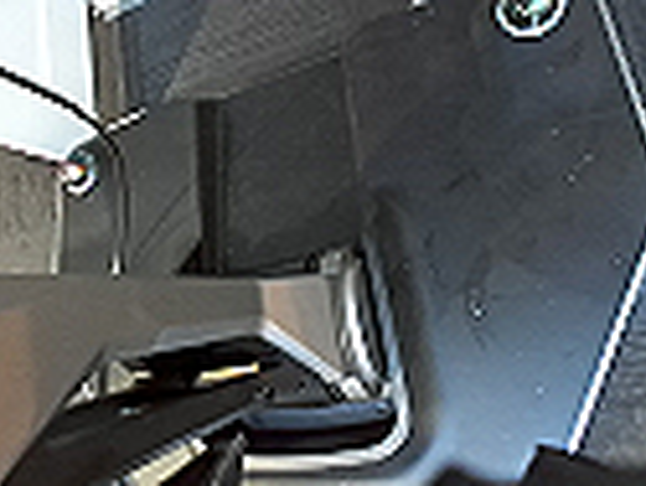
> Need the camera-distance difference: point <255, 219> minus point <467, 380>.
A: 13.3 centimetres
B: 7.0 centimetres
A
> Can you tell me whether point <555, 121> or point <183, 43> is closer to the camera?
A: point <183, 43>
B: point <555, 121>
B
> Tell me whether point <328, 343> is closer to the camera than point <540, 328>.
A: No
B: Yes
B
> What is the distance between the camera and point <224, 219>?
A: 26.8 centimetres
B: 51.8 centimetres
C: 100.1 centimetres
B
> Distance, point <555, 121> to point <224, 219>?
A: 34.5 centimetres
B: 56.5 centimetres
A
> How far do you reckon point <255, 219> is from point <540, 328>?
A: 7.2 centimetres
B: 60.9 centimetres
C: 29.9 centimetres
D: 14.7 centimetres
C
